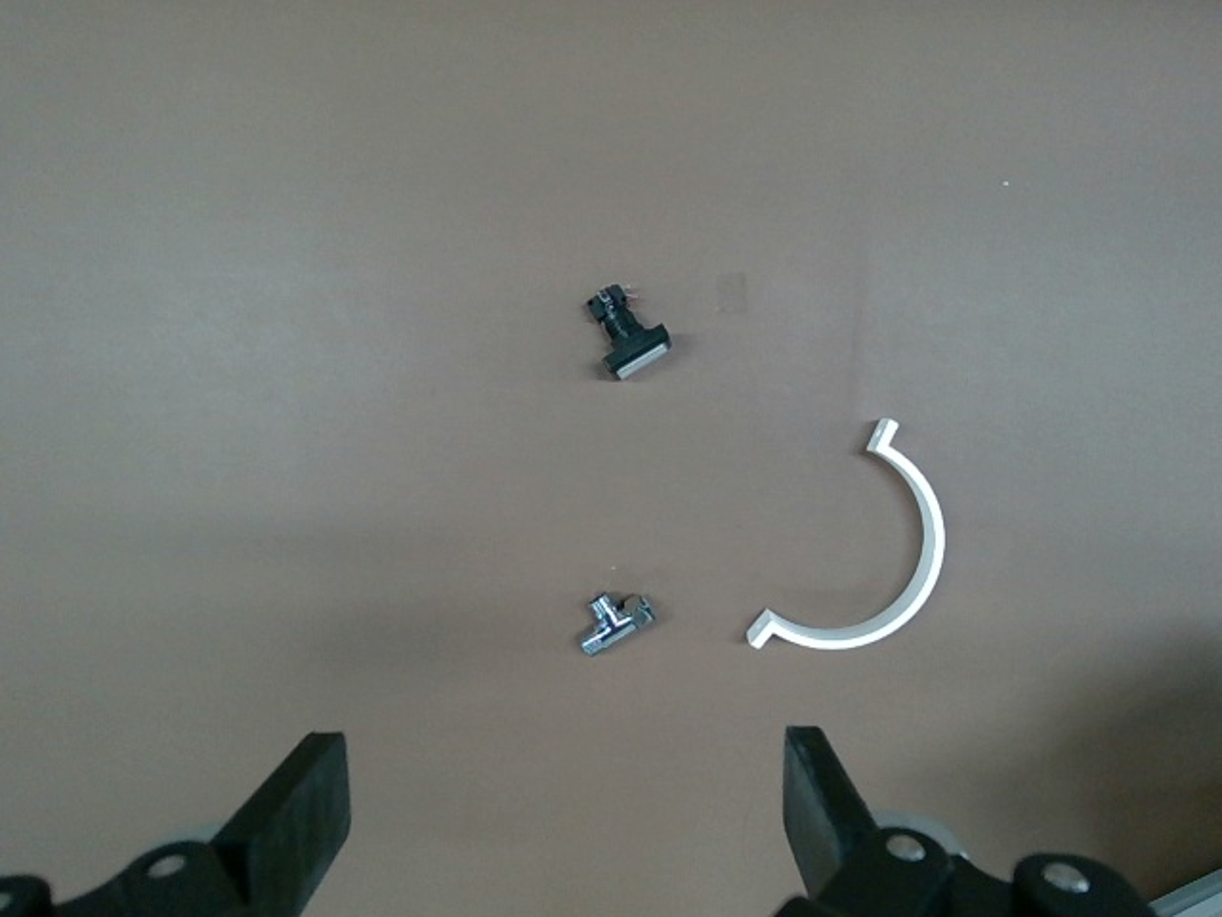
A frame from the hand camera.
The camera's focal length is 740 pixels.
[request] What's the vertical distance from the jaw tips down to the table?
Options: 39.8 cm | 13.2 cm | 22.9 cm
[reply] 39.8 cm
